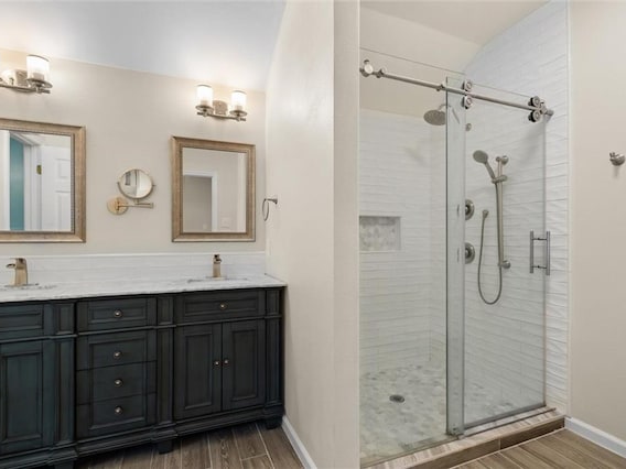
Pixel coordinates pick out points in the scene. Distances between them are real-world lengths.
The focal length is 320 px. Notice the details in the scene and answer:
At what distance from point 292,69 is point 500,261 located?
1.87 meters

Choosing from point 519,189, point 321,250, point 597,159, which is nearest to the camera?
point 321,250

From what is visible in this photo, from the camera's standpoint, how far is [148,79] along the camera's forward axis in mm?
2263

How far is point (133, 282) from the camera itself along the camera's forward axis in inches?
83.8

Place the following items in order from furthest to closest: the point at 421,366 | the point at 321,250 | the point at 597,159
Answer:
the point at 421,366 → the point at 597,159 → the point at 321,250

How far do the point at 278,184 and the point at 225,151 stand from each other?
0.58 meters

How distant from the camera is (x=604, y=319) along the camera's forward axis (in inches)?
69.8

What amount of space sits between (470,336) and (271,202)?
1662 millimetres

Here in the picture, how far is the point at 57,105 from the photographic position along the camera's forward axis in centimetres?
206

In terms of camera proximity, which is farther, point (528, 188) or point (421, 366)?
point (421, 366)

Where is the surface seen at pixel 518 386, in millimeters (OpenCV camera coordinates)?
(1338, 994, 2072)

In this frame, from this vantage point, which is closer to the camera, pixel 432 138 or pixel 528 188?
pixel 528 188

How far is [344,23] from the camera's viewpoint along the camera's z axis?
1.36 m

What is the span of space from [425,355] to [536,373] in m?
0.79

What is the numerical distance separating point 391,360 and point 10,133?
3.14 metres

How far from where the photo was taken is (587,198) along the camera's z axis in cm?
184

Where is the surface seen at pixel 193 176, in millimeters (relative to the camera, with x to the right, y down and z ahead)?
(-907, -439, 2378)

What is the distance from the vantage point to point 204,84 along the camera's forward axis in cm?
238

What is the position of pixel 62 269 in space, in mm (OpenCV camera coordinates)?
(-1657, 229, 2059)

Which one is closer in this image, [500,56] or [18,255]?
[18,255]

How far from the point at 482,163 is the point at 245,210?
5.74 feet

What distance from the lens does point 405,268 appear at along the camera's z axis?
273cm

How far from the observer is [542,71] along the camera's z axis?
6.82 feet
